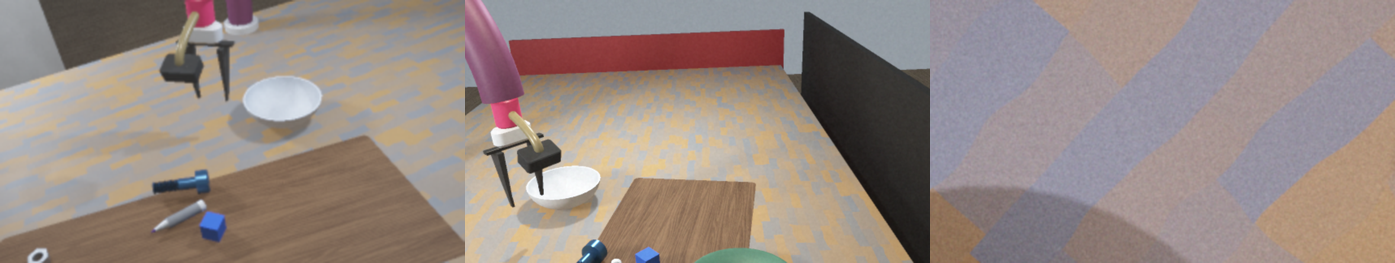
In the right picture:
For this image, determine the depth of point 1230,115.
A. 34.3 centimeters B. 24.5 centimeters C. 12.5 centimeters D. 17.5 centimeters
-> D
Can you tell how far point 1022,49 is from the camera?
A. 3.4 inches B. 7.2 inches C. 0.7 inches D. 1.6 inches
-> B
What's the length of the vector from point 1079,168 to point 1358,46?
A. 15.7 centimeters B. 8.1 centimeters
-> B
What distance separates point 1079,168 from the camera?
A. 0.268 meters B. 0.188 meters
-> B
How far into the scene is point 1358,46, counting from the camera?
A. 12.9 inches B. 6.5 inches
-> B
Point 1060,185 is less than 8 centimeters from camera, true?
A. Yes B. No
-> B
